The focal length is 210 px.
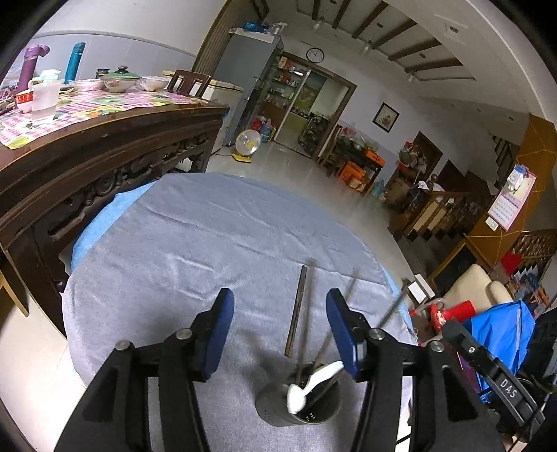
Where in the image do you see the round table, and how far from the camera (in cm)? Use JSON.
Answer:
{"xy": [209, 236], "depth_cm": 45.4}

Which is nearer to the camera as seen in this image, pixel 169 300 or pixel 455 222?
pixel 169 300

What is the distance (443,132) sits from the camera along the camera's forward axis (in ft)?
11.390

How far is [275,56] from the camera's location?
2256 mm

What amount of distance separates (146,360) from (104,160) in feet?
1.396

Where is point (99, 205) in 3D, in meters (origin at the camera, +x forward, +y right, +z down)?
(0.339, -0.387, -0.071)

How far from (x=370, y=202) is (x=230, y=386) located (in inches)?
168.47

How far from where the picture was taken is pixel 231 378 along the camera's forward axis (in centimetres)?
25.3

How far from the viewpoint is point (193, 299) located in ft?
1.070

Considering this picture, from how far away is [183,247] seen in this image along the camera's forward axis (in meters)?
0.398

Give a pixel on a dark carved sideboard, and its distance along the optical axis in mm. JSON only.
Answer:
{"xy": [104, 163], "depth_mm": 303}

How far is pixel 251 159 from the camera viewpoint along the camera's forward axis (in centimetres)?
288.4

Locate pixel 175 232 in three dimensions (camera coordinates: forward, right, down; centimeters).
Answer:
(41.8, -21.6, -1.3)

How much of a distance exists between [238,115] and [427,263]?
3191 millimetres

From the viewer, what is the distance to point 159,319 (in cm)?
27.2

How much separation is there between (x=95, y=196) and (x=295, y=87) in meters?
4.690

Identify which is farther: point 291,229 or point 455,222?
point 455,222

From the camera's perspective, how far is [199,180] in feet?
2.027

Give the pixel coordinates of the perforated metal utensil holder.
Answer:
(271, 405)

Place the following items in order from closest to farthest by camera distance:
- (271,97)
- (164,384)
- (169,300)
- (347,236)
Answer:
(164,384) < (169,300) < (347,236) < (271,97)
